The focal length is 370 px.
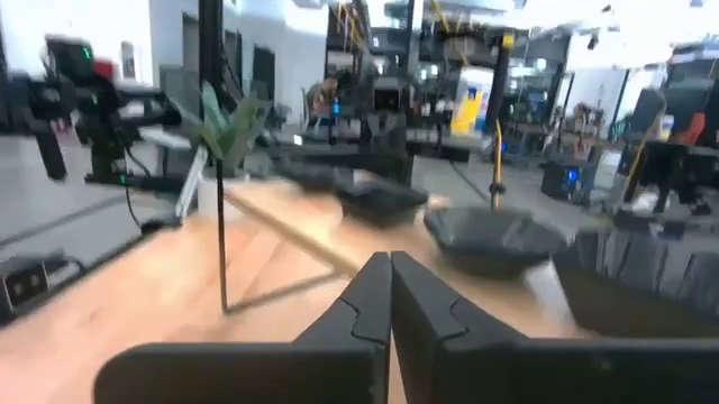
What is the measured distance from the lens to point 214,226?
63.4 cm

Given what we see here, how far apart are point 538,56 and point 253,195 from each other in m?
5.351

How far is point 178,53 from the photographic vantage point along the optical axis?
177.10 inches

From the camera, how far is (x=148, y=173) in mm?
823

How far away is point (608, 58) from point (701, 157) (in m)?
1.605

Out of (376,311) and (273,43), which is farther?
(273,43)

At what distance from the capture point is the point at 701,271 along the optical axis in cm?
19.8

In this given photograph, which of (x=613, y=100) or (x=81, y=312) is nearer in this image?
(x=81, y=312)

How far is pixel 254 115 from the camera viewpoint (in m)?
0.630

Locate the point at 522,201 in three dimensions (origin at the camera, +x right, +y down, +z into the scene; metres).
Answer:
(1.944, -0.036, 4.247)

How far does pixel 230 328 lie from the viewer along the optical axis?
381 millimetres

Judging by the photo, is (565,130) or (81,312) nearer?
(81,312)

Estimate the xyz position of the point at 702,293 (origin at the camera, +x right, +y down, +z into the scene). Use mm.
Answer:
(185, 47, 193)

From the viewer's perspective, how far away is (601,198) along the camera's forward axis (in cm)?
430.5

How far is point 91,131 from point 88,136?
1.5 cm

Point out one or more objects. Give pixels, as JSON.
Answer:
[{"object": "plates", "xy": [493, 238]}]

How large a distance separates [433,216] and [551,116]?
17.207ft

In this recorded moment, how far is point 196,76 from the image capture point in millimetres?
1878
